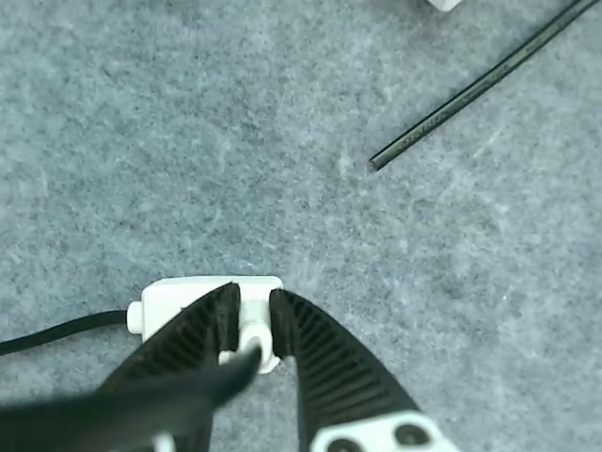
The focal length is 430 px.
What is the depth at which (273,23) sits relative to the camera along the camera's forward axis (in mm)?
175

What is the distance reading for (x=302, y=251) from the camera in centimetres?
18.1

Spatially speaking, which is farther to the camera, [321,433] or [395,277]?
[395,277]

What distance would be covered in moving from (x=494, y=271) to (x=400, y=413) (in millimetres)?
109

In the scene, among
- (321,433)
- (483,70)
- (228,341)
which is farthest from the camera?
(483,70)

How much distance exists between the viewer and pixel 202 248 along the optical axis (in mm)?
186

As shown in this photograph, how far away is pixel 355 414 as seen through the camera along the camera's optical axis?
8.3 centimetres

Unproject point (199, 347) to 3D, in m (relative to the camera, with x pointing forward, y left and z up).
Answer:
(0.102, 0.022, -0.030)

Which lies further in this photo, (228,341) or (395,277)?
(395,277)

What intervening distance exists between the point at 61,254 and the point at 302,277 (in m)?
0.110

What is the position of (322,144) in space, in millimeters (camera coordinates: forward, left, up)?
(177, -12, 32)

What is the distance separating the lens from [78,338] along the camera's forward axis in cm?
19.4

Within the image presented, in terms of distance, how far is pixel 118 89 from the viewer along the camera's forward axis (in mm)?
186

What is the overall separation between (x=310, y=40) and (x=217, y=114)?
0.161 ft

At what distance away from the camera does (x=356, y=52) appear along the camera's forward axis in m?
0.173

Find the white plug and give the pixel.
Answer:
(187, 299)

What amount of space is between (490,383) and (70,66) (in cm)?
22.4

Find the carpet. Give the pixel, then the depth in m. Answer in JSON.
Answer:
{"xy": [424, 235], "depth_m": 0.174}

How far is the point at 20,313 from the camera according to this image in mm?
198
